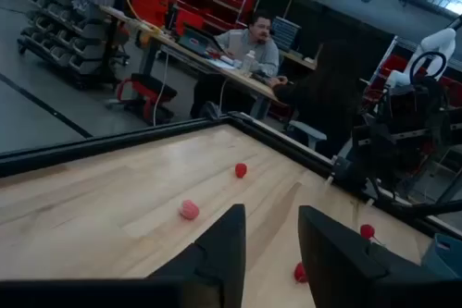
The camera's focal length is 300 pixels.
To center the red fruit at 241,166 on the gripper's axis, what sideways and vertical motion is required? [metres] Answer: In the end effector's frame, pointing the fingers straight at the red fruit at 241,166 calls for a shift of 0.018 m left and 0.131 m down.
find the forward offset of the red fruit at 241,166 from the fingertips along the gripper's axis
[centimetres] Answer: The along-axis distance from the fingertips to the red fruit at 241,166 works out to 42.8 cm.
